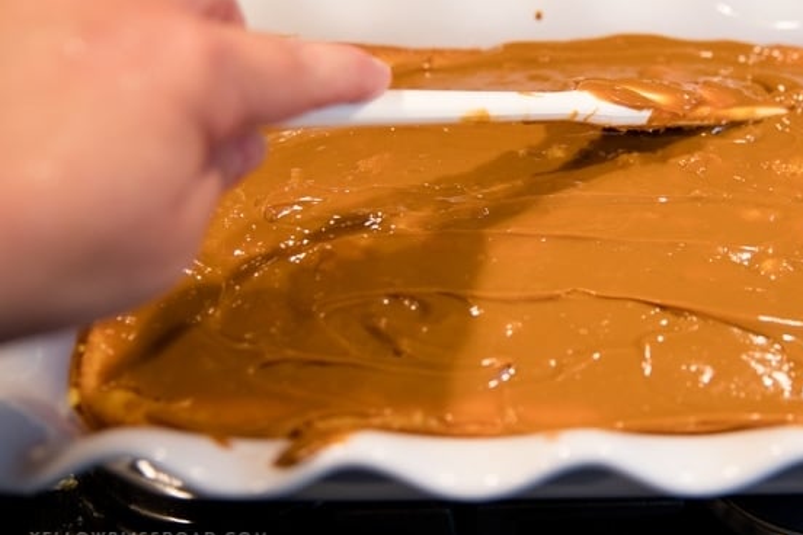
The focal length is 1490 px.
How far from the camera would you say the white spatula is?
48.3 centimetres

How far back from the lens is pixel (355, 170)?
51.1 centimetres

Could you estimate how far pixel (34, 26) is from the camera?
34.9 centimetres

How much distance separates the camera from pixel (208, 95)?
36.1 centimetres

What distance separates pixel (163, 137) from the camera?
35.2 centimetres

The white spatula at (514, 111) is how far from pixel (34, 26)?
17.3 centimetres

